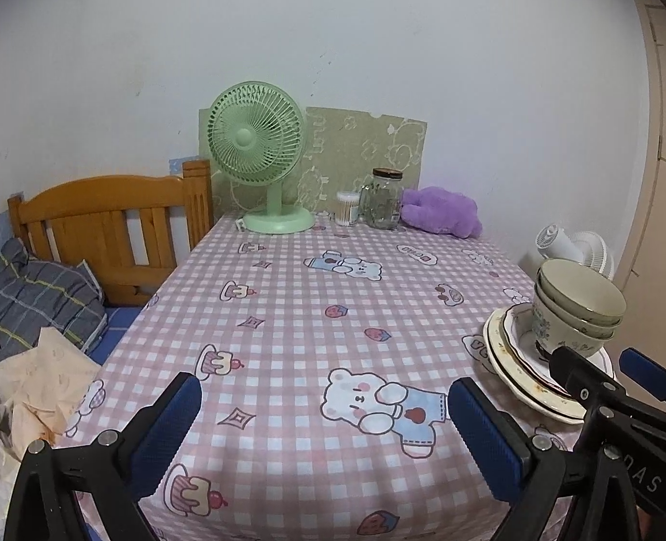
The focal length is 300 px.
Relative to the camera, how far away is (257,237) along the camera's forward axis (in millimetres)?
607

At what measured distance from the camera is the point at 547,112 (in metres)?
0.657

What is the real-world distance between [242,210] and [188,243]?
197 millimetres

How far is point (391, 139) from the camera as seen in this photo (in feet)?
2.339

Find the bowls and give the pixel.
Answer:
[575,305]

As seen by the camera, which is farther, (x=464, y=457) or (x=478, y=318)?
(x=478, y=318)

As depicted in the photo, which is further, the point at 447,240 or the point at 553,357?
the point at 447,240

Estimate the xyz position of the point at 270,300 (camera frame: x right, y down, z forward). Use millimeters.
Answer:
(-86, 41, 403)

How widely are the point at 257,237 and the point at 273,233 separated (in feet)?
0.133

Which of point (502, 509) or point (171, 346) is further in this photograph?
point (171, 346)

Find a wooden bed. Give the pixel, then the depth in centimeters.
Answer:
(103, 237), 74.9 centimeters

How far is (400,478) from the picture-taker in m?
0.190

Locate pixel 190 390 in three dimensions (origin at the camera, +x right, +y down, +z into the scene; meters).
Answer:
(-0.052, 0.044, 0.094)

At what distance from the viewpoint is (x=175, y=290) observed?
0.400 metres

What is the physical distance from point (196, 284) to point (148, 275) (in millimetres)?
557

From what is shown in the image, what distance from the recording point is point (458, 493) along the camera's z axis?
0.173m

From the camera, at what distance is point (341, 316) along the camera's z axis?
38.6cm

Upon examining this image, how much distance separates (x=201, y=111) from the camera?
0.642 metres

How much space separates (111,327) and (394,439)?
2.847 ft
